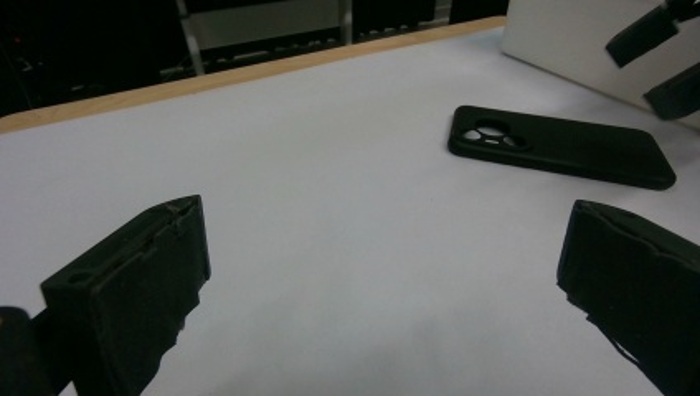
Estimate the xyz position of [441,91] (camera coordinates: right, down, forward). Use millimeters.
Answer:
(98, -115, 385)

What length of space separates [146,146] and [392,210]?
8.67 inches

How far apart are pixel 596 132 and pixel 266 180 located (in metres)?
0.277

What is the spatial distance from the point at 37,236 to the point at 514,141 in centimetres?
35.1

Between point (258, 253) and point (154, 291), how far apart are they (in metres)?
0.150

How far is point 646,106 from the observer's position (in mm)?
347

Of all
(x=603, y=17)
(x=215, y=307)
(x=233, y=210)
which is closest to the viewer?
(x=215, y=307)

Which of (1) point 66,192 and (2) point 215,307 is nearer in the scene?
(2) point 215,307

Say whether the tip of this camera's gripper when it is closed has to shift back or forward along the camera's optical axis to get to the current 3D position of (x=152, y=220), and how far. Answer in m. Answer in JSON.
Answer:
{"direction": "back", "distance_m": 0.038}

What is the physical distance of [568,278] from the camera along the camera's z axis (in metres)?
0.088

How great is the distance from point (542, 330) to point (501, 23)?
565mm

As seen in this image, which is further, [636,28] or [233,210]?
[636,28]

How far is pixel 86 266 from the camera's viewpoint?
0.060 metres

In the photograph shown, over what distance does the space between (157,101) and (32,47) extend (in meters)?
1.723

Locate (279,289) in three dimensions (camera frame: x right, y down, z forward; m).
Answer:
(-0.039, 0.050, 0.198)

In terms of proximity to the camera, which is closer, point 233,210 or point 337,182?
point 233,210

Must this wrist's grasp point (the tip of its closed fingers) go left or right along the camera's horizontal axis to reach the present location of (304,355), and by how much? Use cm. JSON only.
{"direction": "left", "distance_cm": 3.1}

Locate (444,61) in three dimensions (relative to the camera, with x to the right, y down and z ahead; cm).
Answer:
(11.9, -17.3, 45.1)

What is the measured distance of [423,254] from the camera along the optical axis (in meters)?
0.216

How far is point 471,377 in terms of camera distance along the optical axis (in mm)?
162

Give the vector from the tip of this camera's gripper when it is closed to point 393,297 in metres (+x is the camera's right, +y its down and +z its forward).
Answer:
(0.014, 0.046, 0.080)

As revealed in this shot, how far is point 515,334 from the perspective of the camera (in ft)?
0.582

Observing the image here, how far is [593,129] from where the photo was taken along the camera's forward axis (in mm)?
307

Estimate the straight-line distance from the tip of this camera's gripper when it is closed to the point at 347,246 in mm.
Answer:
110

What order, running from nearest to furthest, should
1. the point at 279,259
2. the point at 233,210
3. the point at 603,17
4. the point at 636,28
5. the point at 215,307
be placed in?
the point at 215,307, the point at 279,259, the point at 233,210, the point at 636,28, the point at 603,17

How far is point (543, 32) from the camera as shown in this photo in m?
0.407

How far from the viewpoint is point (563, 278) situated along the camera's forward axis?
0.090 meters
